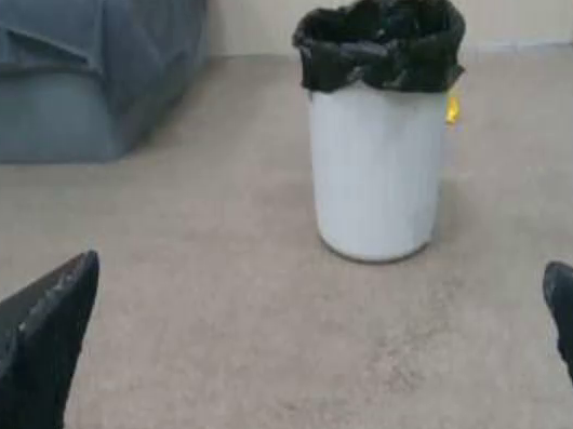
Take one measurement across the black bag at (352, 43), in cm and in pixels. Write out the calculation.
Actual size ≈ 22.8 cm
Opposite edges: (293, 43), (460, 43)
Size in pixels = 460 - 293 = 167 px
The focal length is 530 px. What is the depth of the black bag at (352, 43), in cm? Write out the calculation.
Distance = focal length · actual size / size in pixels = 530 · 22.8 / 167 = 72.4 cm
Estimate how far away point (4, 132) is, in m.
1.267
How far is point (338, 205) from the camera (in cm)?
82.1
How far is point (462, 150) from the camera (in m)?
1.084
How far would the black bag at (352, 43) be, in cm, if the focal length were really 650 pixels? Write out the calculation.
Distance = focal length · actual size / size in pixels = 650 · 22.8 / 167 = 88.7 cm
